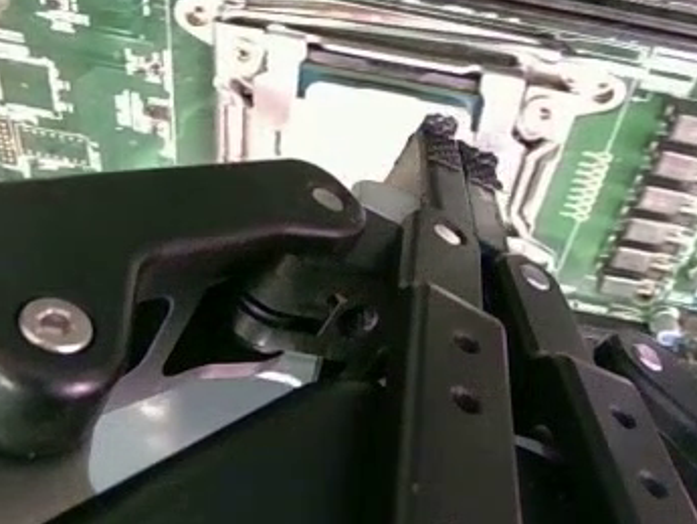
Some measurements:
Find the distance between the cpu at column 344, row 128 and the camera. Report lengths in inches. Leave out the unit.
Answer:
7.4
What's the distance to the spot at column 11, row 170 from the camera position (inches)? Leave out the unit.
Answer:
9.0
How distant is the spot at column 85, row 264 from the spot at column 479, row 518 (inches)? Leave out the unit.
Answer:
1.8
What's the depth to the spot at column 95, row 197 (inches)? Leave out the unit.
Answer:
3.6
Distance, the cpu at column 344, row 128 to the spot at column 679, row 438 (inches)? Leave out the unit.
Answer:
4.3
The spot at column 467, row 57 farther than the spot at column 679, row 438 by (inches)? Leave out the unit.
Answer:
2.8
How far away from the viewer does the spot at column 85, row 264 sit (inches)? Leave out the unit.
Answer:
3.2
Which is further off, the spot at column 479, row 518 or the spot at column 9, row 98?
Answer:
spot at column 9, row 98
